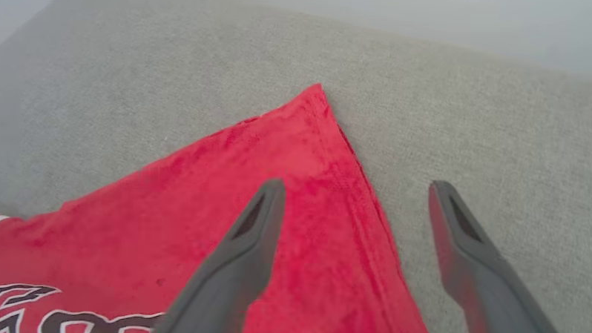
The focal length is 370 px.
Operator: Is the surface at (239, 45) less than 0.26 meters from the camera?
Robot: no
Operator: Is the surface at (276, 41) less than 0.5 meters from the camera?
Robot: yes
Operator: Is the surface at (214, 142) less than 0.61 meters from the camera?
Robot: yes
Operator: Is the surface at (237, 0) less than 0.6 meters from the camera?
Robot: yes
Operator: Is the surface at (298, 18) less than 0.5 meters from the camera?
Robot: yes
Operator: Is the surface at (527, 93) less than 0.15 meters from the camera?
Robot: no
